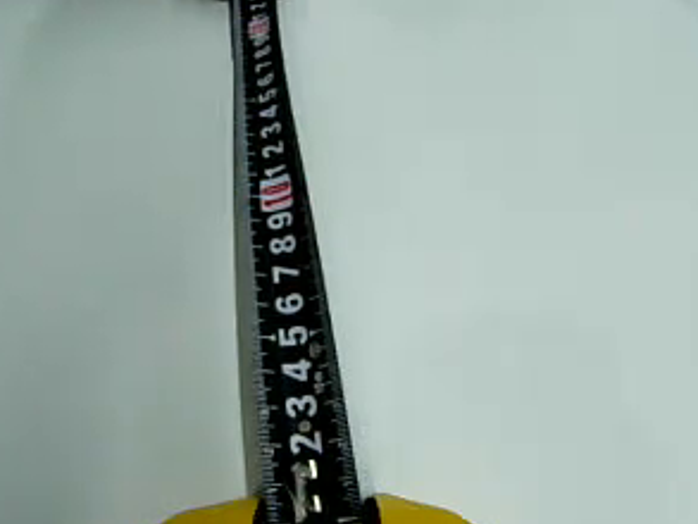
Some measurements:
[request] How far into the scene is the spot at (201, 229), counting from the camera in m?
[reply] Approx. 0.160 m
[request] What's the z-distance of the spot at (675, 313) from the camera in m?
[reply] Approx. 0.162 m
[request] Which of the spot at (637, 425) or the spot at (491, 34) is the shorter distance from the camera?
[reply] The spot at (637, 425)
[request] Estimate the real-world distance between the spot at (201, 229) and the spot at (675, 313). [m]
[reply] Approx. 0.174 m
[request] What's the depth of the spot at (39, 170) in this frame in m?
[reply] Approx. 0.166 m
[request] Can you estimate how far the spot at (565, 220) is from the spot at (39, 170) in m?
[reply] Approx. 0.200 m
